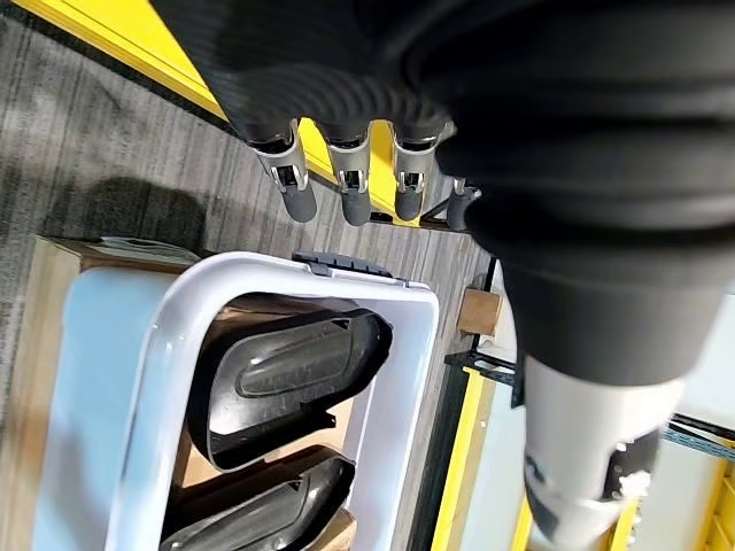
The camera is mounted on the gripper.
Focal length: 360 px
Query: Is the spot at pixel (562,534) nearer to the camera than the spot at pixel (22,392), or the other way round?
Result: That's the spot at pixel (562,534).
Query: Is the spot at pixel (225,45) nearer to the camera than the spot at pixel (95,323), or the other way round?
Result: That's the spot at pixel (225,45).
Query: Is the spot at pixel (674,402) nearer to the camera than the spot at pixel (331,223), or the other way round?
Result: That's the spot at pixel (674,402).
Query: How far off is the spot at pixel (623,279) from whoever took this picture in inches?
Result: Roughly 2 inches from the viewpoint.
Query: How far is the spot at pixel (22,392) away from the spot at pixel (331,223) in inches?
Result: Straight line: 29 inches.
